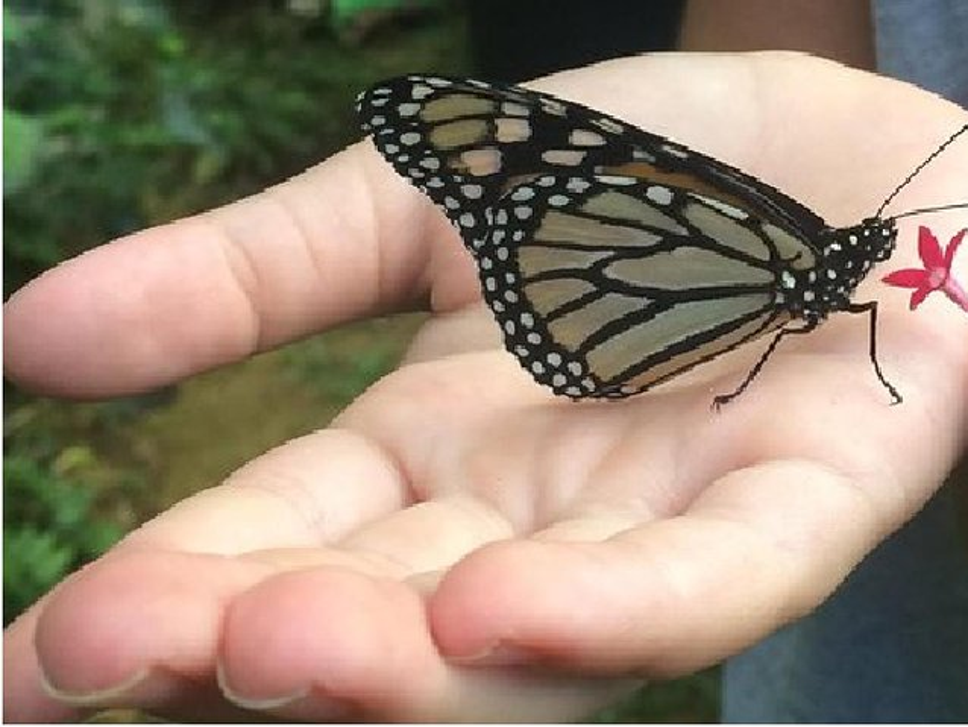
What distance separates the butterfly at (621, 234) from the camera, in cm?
24.4 centimeters.

